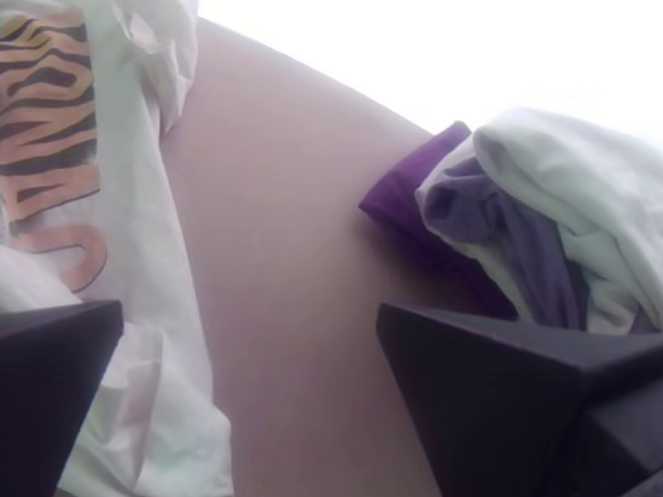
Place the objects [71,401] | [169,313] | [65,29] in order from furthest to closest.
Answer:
1. [65,29]
2. [169,313]
3. [71,401]

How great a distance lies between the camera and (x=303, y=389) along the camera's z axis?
25.8 cm

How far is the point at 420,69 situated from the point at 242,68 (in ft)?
1.054

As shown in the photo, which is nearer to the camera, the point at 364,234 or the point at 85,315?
the point at 85,315

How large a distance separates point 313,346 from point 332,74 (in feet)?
1.088

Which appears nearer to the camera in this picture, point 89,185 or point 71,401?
point 71,401

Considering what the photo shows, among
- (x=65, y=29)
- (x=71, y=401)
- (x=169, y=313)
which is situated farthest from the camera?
(x=65, y=29)

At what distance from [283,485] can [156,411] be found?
10.6 cm

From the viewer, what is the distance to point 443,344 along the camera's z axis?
8.3 centimetres

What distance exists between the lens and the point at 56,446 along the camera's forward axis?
65 mm

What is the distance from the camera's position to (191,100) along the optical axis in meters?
0.346

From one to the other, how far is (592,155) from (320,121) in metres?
0.263

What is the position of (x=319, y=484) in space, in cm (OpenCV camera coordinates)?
(-0.1, 14.7, 22.9)

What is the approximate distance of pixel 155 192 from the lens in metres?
0.264

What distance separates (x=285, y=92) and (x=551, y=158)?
0.926 feet

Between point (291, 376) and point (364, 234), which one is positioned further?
point (364, 234)

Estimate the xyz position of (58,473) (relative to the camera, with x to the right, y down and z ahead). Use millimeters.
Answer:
(-55, 51, 66)

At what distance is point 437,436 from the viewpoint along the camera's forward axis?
0.084 metres

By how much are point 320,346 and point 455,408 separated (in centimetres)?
20.5

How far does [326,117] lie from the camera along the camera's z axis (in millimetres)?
407

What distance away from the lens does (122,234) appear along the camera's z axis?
25.6 cm

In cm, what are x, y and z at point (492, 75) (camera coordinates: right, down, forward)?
(26.0, -25.6, 57.1)

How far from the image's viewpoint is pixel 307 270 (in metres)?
0.305
